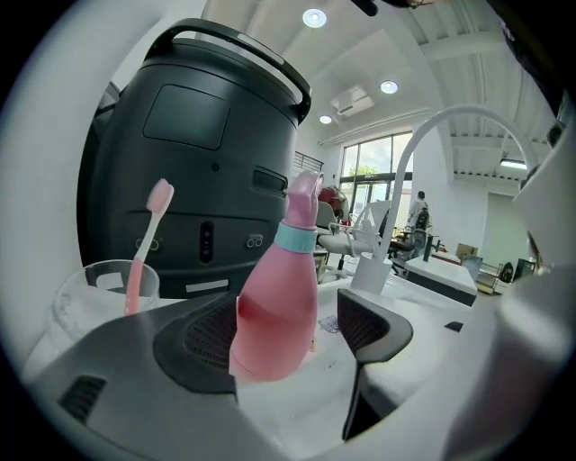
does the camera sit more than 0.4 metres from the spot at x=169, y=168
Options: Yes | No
No
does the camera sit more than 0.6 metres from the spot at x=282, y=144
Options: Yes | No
No
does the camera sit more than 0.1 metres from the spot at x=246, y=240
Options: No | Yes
Yes
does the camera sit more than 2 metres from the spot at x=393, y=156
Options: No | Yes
Yes
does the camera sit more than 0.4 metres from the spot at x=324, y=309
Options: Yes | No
No
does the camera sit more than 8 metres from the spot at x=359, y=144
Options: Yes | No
No
